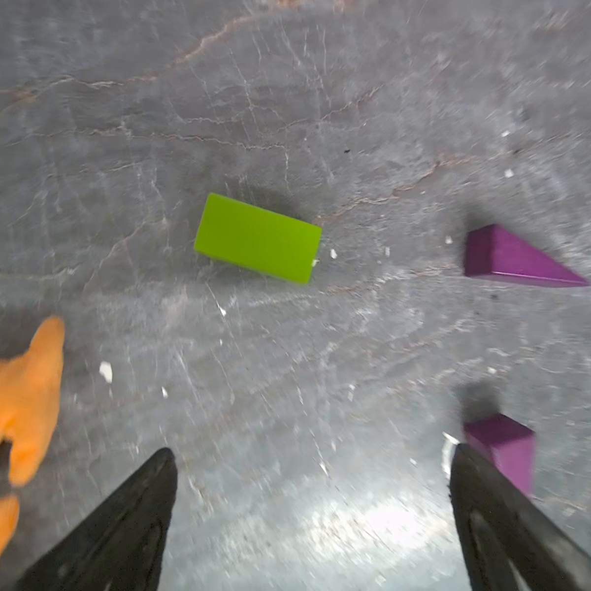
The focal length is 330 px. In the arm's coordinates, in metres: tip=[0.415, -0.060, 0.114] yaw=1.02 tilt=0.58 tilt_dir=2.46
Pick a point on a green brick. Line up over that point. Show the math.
Green brick: at (257, 245)
Spot straight below the gripper: (300, 395)
Gap right in the image ≈ -0.023 m
Gap up in the image ≈ 0.075 m
Image right, in the arm's axes = (cos(yaw), sin(yaw)) = (cos(1.02), sin(1.02)) = (0.523, 0.852)
Image up, in the arm's axes = (-sin(yaw), cos(yaw)) = (-0.852, 0.523)
Move = gap right · image right + gap up · image up = -0.023 · (0.523, 0.852) + 0.075 · (-0.852, 0.523) = (-0.076, 0.020) m
New position = tip + move = (0.415, -0.060) + (-0.076, 0.020) = (0.339, -0.040) m
Distance to move = √((-0.076)² + 0.020²) = 0.079 m
Lined up to begin with (within 0.02 m)? 0.079 ≥ 0.02, so no
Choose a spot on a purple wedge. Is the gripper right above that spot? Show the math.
Purple wedge: at (503, 449)
Spot straight below the gripper: (300, 395)
Gap right in the image ≈ 0.102 m
Gap up in the image ≈ -0.022 m
Image right, in the arm's axes = (cos(yaw), sin(yaw)) = (cos(1.02), sin(1.02)) = (0.523, 0.852)
Image up, in the arm's axes = (-sin(yaw), cos(yaw)) = (-0.852, 0.523)
Move = gap right · image right + gap up · image up = 0.102 · (0.523, 0.852) + (-0.022) · (-0.852, 0.523) = (0.072, 0.075) m
New position = tip + move = (0.415, -0.060) + (0.072, 0.075) = (0.487, 0.015) m
Distance to move = √(0.072² + 0.075²) = 0.104 m
Lined up (within 0.02 m)? 0.104 ≥ 0.02, so no
